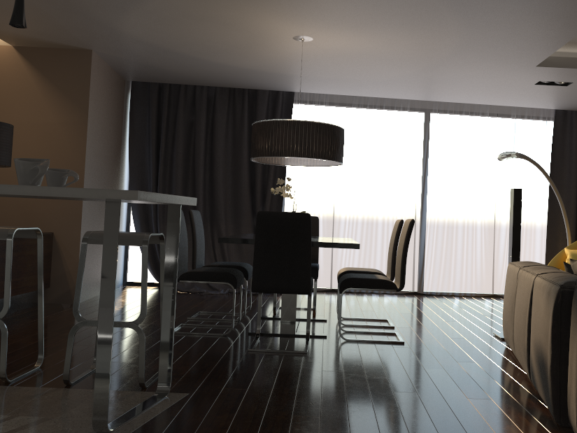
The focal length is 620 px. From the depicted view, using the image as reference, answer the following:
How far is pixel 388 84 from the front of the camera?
22.5 feet

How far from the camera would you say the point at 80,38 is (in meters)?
5.84

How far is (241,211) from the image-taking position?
783cm

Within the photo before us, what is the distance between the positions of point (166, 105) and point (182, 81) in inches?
19.4

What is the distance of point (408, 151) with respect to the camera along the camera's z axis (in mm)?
8057

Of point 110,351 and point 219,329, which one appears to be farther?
point 219,329

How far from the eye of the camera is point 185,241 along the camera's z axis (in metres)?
5.12

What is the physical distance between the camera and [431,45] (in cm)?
529

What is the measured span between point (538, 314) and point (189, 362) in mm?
2100

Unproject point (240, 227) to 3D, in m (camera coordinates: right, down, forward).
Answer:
(-0.60, 0.14, 7.84)

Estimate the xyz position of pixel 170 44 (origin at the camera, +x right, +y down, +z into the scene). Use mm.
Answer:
(-1099, -1612, 5819)

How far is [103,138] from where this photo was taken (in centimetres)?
676

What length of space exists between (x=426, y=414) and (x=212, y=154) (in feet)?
17.7

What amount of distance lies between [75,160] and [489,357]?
4279mm

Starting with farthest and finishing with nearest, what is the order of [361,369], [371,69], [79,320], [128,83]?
[128,83], [371,69], [361,369], [79,320]

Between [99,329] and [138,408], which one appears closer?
[99,329]

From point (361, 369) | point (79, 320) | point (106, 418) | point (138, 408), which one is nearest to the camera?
point (106, 418)

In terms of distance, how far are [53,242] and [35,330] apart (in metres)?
1.58

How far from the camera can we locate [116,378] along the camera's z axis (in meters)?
3.50

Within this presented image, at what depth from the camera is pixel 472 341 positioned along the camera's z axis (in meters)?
4.89

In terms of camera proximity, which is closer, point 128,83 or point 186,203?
point 186,203

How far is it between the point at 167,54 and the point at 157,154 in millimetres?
1898

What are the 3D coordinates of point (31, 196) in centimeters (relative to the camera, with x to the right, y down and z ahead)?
(-116, -9, 290)
